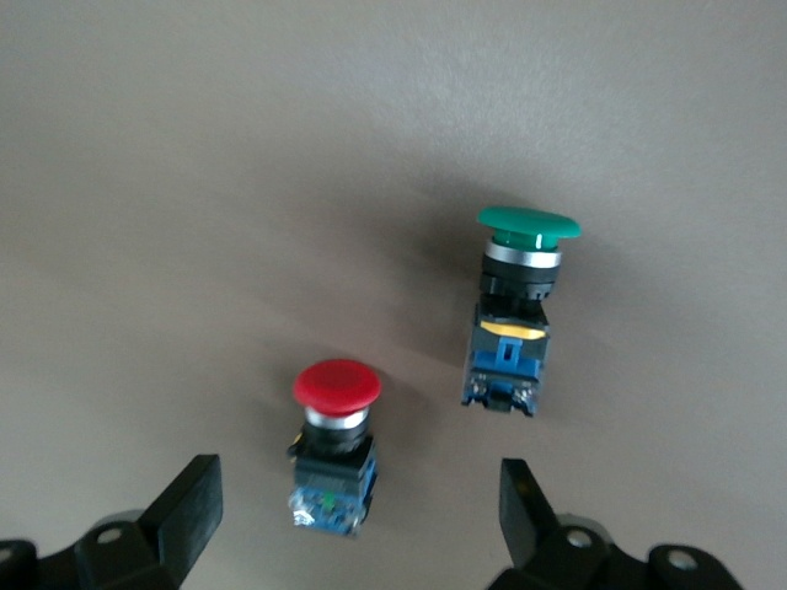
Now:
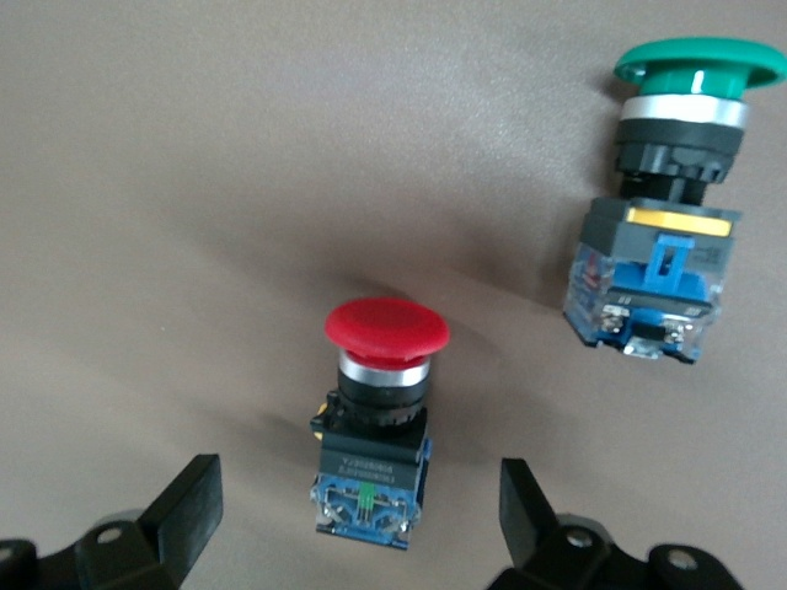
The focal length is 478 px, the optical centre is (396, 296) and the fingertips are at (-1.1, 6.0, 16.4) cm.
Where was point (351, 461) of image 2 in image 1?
[316, 477]
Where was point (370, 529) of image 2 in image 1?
[331, 524]
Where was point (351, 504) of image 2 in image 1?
[317, 507]
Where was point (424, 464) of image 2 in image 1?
[372, 475]
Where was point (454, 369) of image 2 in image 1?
[392, 407]
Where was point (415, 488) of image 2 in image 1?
[360, 495]
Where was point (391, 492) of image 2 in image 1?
[344, 498]
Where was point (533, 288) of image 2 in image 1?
[442, 352]
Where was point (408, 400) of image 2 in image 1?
[352, 436]
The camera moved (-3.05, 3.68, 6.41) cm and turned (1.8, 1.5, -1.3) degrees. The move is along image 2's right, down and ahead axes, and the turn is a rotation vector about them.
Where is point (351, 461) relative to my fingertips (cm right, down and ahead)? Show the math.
Match in image 1: (316, 477)
Lens distortion: small
Without the rotation = (316, 477) rotated by (-1.8, -1.5, 1.3) degrees = (298, 493)
Shift in x = 298 − 351 = -53 px
Pixels from centre = 298 − 396 = -98 px
Depth = (focal length × move right − pixels from centre × move ahead) / shift = (478 × (-3.05) − (-98) × 6.41) / (-53) = (-1457.9 − (-628.18)) / (-53) = -829.72 / (-53) = 15.7 cm
Right of the camera = (x − centre x) × depth / focal length = (351 − 396) × 15.7 / 478 = -1.5 cm
Down from the camera = (y − centre y) × depth / focal length = (461 − 296) × 15.7 / 478 = 5.4 cm
Offset = (right, down, depth) − fingertips = (-1.5, 5.4, 15.7) − (-1.1, 6.0, 16.4) = (-0.4, -0.6, -0.7) cm
If I closed now, would that point be between the fingertips? yes
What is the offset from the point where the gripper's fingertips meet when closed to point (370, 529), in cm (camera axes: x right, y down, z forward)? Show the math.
Match in image 1: (331, 524)
Lens distortion: small
Without the rotation = (331, 524) rotated by (-1.8, -1.5, 1.3) degrees = (312, 542)
Shift in x = 312 − 370 = -58 px
Pixels from centre = 312 − 396 = -84 px
Depth = (focal length × move right − pixels from centre × move ahead) / shift = (478 × (-3.05) − (-84) × 6.41) / (-58) = (-1457.9 − (-538.44)) / (-58) = -919.46 / (-58) = 15.9 cm
Right of the camera = (x − centre x) × depth / focal length = (370 − 396) × 15.9 / 478 = -0.9 cm
Down from the camera = (y − centre y) × depth / focal length = (529 − 296) × 15.9 / 478 = 7.8 cm
Offset = (right, down, depth) − fingertips = (-0.9, 7.8, 15.9) − (-1.1, 6.0, 16.4) = (0.2, 1.8, -0.5) cm
If I closed now, would that point be between the fingertips? maybe
